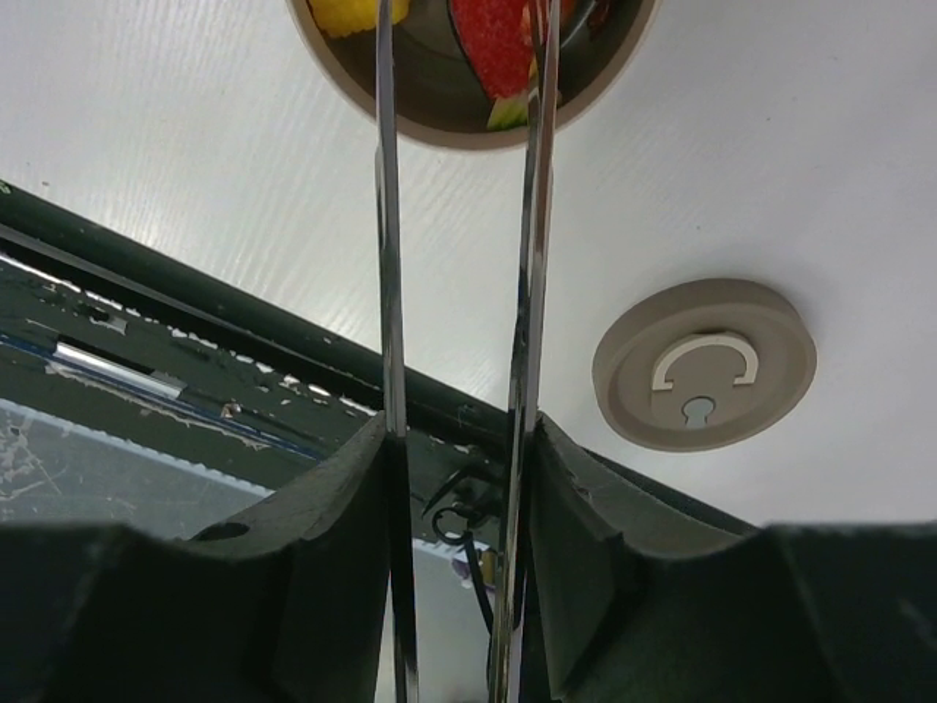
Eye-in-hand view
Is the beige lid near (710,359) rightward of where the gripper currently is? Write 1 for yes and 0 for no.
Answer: 1
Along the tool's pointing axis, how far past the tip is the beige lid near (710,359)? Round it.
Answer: Along where the gripper points, the separation between its tips and the beige lid near (710,359) is 4in.
